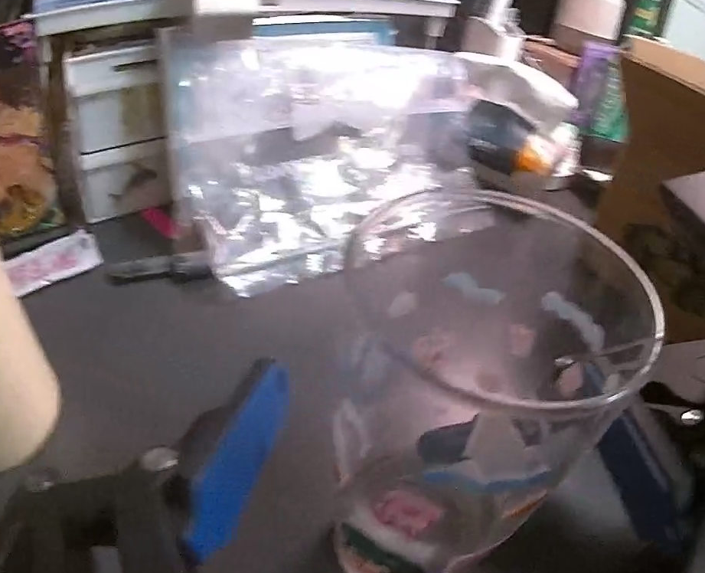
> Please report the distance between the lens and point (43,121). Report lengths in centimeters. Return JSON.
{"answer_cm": 24.7}
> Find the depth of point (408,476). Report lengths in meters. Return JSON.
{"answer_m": 0.084}
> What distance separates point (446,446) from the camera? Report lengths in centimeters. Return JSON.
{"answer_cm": 7.4}
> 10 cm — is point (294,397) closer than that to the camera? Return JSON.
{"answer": false}
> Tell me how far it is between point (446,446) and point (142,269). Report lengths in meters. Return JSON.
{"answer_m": 0.252}
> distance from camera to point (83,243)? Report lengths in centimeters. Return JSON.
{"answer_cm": 29.0}
